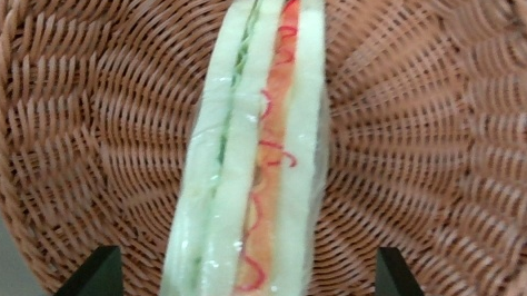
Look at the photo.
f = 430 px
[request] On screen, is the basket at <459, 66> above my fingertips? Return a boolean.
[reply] true
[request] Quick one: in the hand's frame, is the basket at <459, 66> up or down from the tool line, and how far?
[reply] up 0.067 metres
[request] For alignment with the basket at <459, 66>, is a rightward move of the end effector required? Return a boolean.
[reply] true
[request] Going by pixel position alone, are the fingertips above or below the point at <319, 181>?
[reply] below
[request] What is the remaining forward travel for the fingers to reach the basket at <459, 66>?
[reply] 0.074 metres
